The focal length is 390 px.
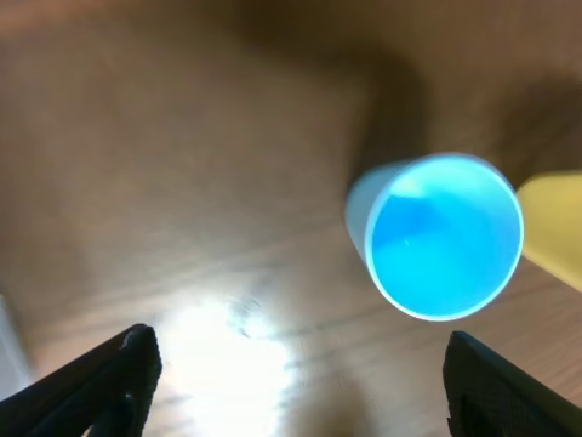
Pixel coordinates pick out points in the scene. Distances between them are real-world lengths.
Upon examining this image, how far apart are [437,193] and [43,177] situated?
241 millimetres

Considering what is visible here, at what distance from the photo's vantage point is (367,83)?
0.246 meters

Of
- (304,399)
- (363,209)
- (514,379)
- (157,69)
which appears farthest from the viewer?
(304,399)

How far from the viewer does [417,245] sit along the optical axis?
0.848 ft

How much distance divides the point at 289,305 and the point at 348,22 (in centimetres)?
18.4

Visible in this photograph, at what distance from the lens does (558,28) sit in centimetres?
25.1

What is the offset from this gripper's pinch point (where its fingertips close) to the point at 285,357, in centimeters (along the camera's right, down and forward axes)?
(-0.5, 6.2, 17.8)

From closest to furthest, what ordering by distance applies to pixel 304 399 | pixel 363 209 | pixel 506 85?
1. pixel 363 209
2. pixel 506 85
3. pixel 304 399

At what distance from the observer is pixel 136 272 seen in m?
0.252

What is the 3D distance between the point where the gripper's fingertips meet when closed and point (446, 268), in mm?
156

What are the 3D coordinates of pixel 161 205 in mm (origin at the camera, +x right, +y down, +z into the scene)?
(-81, -8, 246)

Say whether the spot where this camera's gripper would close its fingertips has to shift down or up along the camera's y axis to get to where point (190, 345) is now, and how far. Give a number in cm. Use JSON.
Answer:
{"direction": "down", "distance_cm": 5.0}

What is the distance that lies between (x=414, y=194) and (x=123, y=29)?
0.667 ft

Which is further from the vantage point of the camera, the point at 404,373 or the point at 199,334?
the point at 404,373

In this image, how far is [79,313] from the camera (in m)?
0.253

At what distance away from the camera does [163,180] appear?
0.800 ft

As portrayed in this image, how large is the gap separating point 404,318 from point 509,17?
0.210m

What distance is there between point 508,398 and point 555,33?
275 millimetres

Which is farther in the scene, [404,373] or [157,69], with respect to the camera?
[404,373]

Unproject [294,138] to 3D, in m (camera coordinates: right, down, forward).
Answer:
(0.002, -0.050, 0.247)

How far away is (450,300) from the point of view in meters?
0.197

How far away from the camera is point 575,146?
0.267 metres

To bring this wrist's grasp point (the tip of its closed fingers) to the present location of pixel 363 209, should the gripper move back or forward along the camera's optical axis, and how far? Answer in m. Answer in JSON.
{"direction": "forward", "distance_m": 0.110}

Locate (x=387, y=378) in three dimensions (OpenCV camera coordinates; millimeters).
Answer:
(70, 115, 284)

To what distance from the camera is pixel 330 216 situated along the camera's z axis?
10.17 inches

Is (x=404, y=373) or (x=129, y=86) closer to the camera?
(x=129, y=86)

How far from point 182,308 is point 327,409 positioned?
5.03 inches
